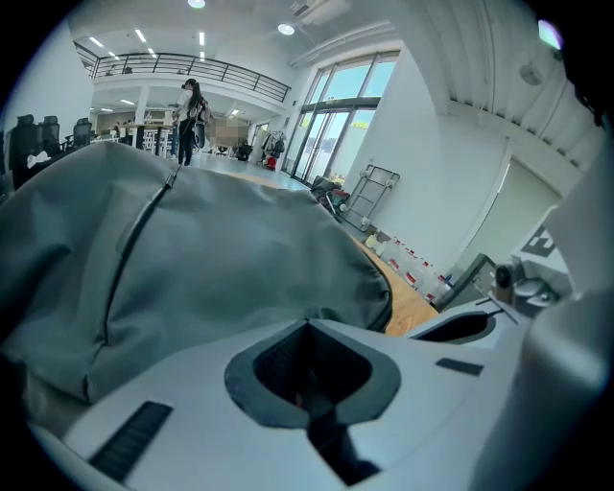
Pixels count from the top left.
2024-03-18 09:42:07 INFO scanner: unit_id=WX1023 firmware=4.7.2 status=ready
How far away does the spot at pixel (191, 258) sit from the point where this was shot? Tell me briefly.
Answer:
Roughly 11.8 cm from the viewpoint.
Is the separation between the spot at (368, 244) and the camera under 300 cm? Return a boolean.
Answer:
True
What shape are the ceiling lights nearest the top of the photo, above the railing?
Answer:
They are round.
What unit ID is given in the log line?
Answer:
WX1023
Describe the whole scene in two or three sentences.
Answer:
A wide-angle view shows a large, bright indoor space with white walls, tall windows and an upper level with a dark railing. A big dark grey item with a soft, leathery surface and a zip sits close to the camera, with pale gripper parts below it. Further back, a person with long dark hair is standing, and there are black chairs on the left.
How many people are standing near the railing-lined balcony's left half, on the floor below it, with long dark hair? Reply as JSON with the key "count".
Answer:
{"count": 1}
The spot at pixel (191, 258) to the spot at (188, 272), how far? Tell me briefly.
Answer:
Looks like 1.5 cm.
